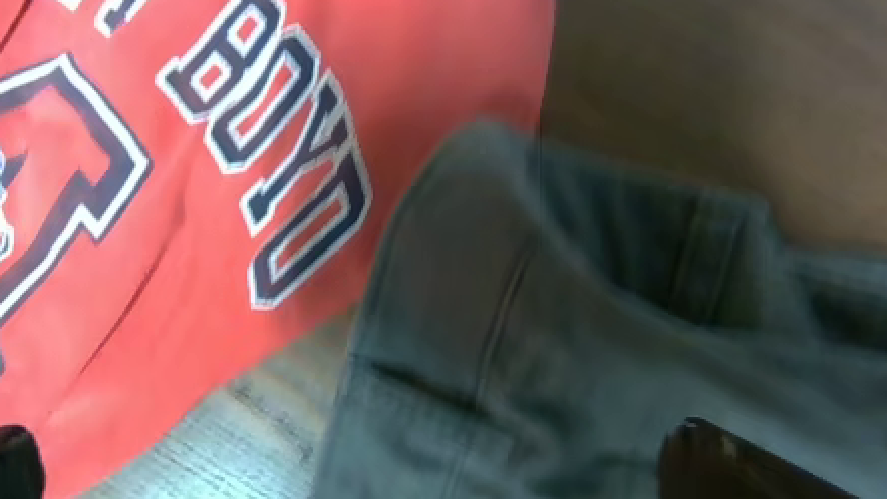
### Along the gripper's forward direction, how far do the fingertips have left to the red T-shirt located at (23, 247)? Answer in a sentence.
For the fingertips to be even with the red T-shirt, the arm must advance 0.102 meters.

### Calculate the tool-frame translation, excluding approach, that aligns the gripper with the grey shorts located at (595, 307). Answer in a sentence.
It's 0.074 meters right and 0.036 meters down in the gripper's frame.

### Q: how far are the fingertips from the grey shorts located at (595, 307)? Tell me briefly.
Distance from the fingertips to the grey shorts: 0.126 meters.

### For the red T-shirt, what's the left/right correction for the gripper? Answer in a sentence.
Laterally, the red T-shirt lies away from the gripper tips by 0.099 meters left.

